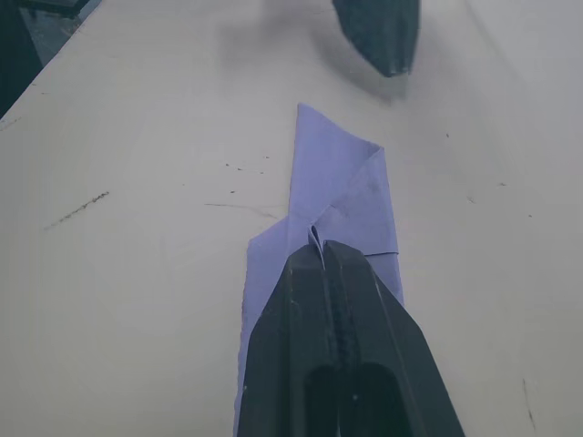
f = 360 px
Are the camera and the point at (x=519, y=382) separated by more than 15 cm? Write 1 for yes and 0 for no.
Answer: 0
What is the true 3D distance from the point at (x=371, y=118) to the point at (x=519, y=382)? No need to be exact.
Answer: 11 cm
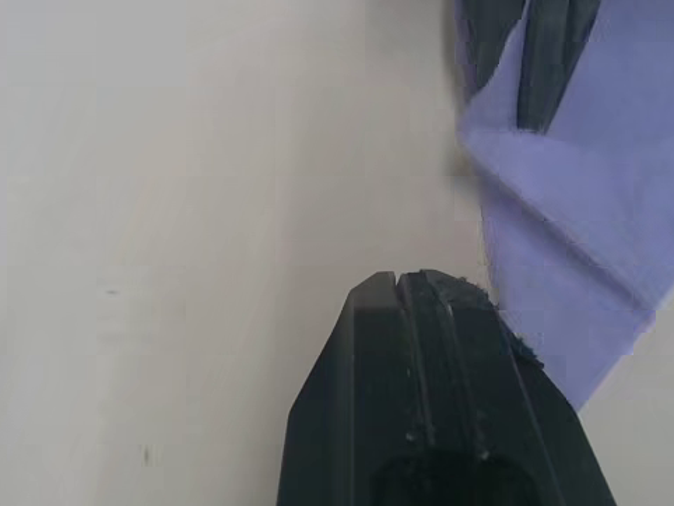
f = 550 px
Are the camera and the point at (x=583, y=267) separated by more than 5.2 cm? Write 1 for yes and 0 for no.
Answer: 1
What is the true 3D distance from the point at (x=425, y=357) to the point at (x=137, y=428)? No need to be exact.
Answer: 8 cm
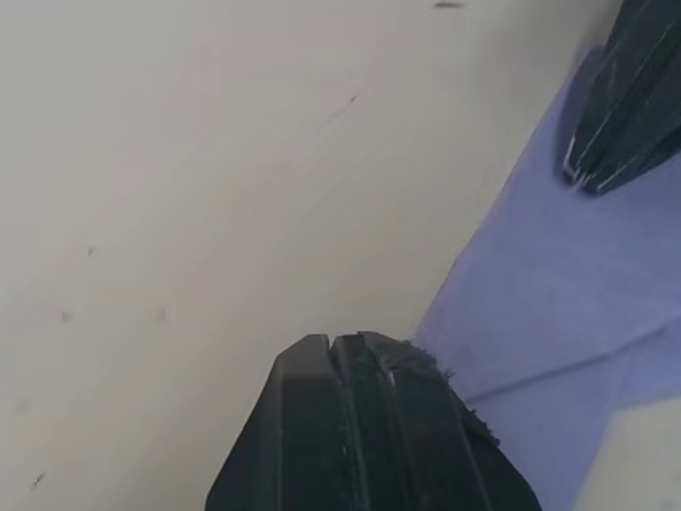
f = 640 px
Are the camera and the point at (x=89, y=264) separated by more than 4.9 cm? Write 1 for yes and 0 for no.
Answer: 1
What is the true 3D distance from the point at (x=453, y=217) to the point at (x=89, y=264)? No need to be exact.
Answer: 7 cm
